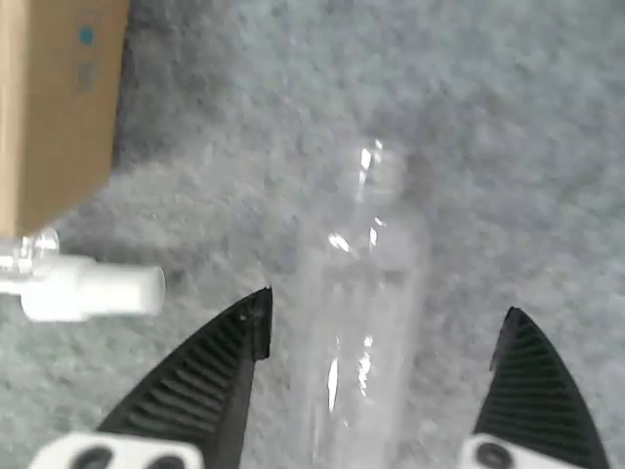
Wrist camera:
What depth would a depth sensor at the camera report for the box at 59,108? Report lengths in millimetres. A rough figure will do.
roughly 112 millimeters
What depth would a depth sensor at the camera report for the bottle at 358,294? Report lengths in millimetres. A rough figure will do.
roughly 178 millimeters
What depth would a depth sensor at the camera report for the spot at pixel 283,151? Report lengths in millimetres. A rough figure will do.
roughly 156 millimeters
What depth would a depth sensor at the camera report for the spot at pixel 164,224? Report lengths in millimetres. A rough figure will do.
roughly 165 millimeters
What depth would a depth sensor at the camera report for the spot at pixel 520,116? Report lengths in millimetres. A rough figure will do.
roughly 154 millimeters
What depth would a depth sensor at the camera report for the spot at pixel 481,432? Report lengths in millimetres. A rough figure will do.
roughly 82 millimeters
